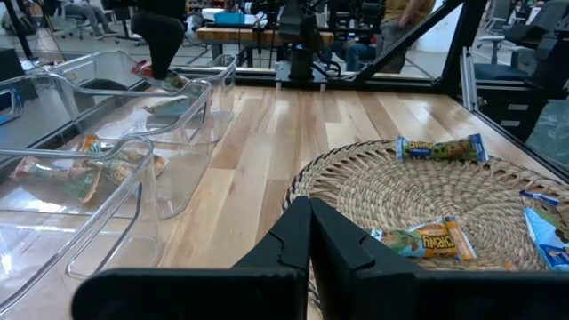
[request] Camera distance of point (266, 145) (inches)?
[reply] 17.9 in
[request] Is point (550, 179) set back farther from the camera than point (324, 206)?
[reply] yes
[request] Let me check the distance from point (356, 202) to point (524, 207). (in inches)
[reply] 7.6 in
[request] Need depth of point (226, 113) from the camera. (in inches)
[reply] 20.3 in
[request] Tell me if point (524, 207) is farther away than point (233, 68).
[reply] no
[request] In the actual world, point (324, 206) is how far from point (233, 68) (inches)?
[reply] 19.8 in
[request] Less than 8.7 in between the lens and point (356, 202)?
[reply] no
